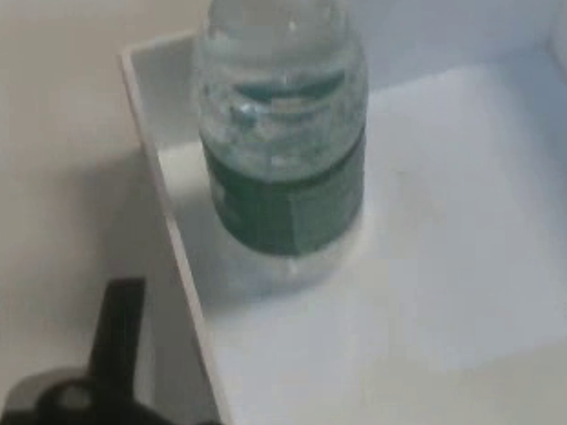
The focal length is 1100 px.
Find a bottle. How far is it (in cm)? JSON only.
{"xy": [287, 134], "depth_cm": 35.6}
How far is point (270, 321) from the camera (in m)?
0.444
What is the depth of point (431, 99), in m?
0.496
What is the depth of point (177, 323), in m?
0.447
